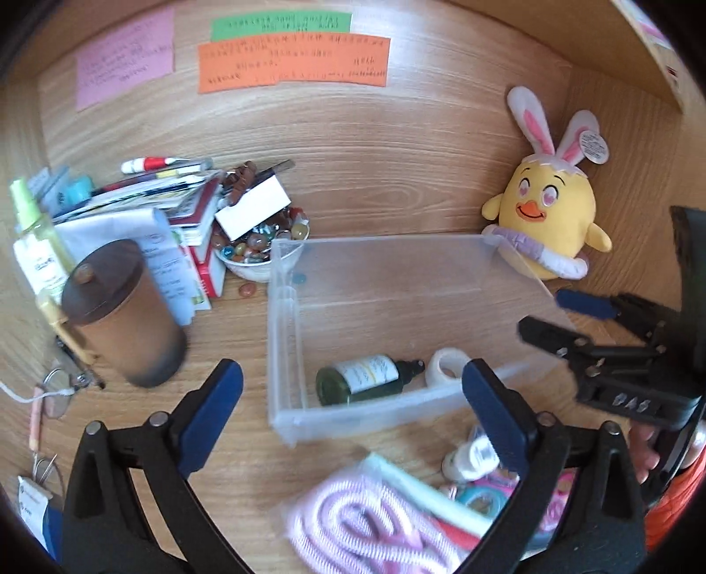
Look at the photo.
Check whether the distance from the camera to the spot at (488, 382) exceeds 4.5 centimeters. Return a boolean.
True
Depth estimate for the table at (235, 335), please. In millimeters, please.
Approximately 253 millimeters
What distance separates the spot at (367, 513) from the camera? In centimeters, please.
Approximately 12.0 centimeters
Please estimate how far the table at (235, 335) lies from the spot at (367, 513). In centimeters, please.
Approximately 20.4 centimeters
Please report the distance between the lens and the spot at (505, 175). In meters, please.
Approximately 0.363 meters
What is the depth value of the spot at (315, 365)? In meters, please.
Approximately 0.237 meters
